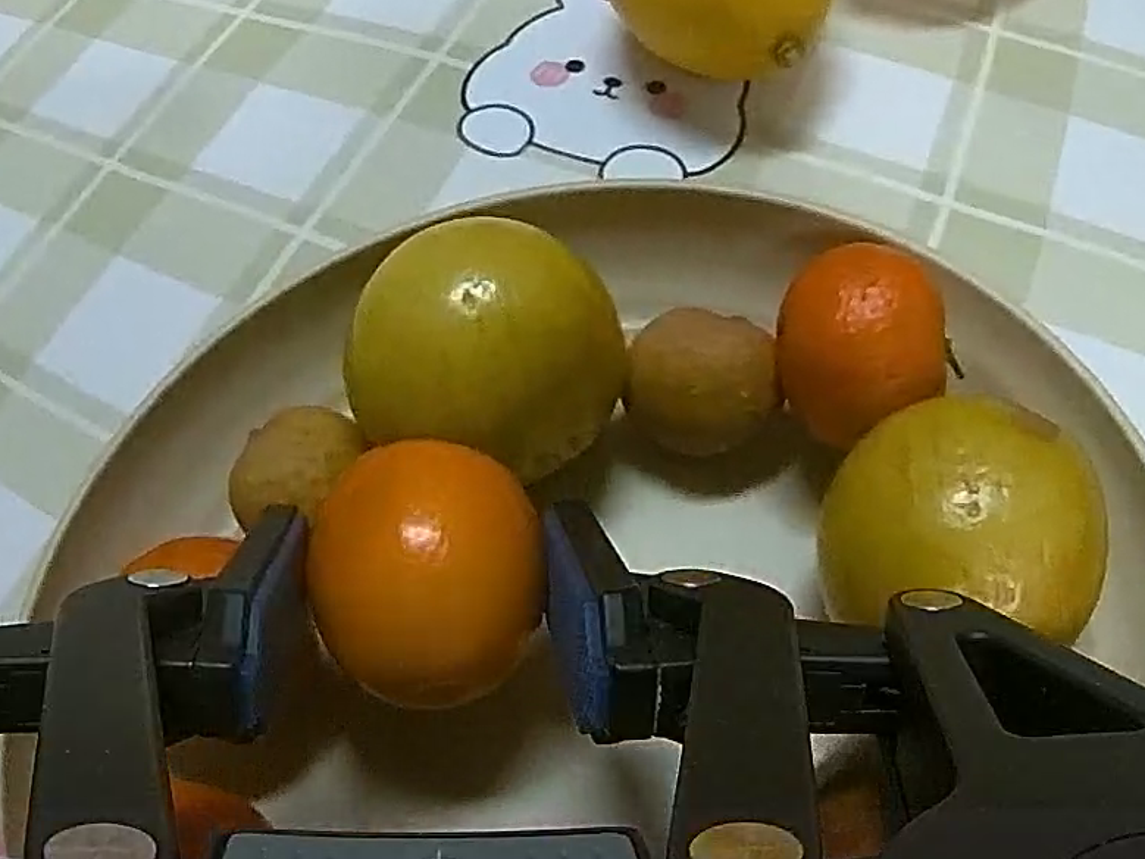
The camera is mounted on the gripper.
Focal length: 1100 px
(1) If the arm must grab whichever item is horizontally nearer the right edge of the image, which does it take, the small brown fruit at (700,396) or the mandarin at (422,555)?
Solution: the small brown fruit
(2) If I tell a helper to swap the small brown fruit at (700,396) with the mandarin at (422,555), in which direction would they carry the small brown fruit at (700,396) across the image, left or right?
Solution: left
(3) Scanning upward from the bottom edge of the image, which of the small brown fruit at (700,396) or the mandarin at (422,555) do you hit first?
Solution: the mandarin
